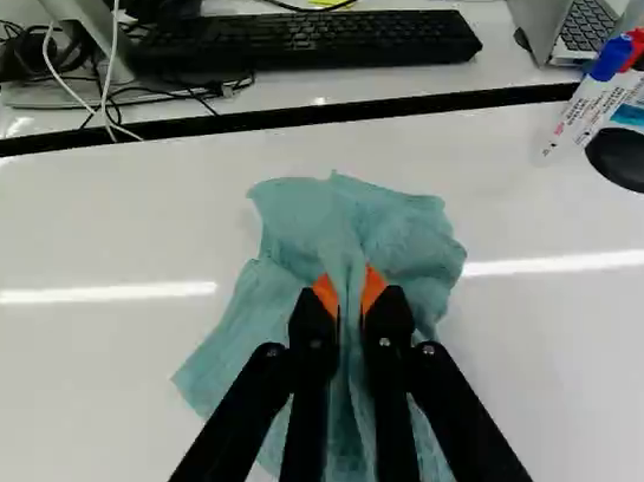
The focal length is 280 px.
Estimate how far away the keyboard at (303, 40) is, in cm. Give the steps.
Actual size ~ 43.2 cm
Edge pixels: (138, 45), (476, 35)
Apparent size = sqrt((476 - 138)**2 + (45 - 35)**2) = 338 px
Distance = focal length * actual size / apparent size = 280 * 43.2 / 338 = 35.8 cm
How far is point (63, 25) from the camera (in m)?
0.290
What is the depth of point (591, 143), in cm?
28.9
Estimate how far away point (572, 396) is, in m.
0.186
